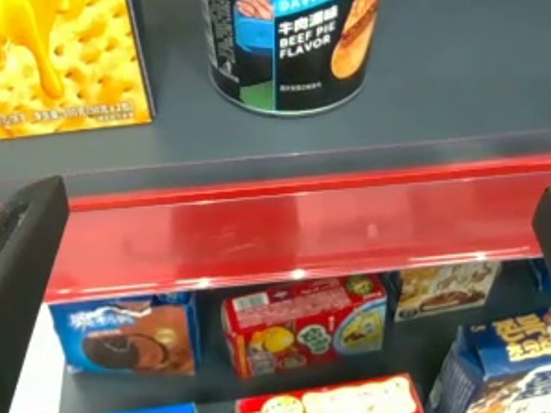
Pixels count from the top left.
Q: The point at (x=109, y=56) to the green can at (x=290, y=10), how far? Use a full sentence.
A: The distance from the point at (x=109, y=56) to the green can at (x=290, y=10) is 6.6 centimeters.
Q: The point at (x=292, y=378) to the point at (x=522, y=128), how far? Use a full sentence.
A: The distance from the point at (x=292, y=378) to the point at (x=522, y=128) is 38.7 centimeters.
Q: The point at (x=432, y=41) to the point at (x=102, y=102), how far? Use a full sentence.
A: The distance from the point at (x=432, y=41) to the point at (x=102, y=102) is 14.5 centimeters.
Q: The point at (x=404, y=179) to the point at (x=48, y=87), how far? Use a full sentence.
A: The distance from the point at (x=404, y=179) to the point at (x=48, y=87) is 13.4 centimeters.
